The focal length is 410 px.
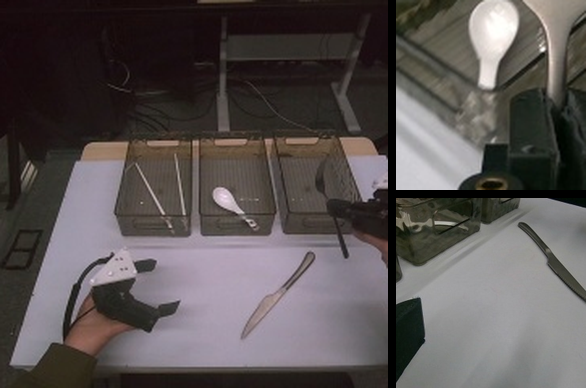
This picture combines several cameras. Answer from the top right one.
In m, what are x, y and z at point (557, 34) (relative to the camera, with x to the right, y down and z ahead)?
(0.017, -0.016, 0.103)

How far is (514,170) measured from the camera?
7.3 centimetres

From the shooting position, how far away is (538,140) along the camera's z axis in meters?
0.078

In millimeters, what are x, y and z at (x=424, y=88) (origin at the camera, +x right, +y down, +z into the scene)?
(-47, -5, 292)

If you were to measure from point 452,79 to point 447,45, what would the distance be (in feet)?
0.436

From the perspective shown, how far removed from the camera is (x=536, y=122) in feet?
0.283

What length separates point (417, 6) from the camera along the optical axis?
364 millimetres

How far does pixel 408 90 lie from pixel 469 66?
56 mm

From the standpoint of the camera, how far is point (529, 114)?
9.0 centimetres

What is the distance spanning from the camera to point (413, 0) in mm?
359

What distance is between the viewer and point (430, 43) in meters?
0.371

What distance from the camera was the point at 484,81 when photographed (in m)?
0.310

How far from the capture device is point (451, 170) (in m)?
0.280

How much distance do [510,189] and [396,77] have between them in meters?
0.267

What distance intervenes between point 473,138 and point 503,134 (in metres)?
0.034

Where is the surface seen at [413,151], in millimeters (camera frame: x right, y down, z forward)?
(-55, 41, 294)
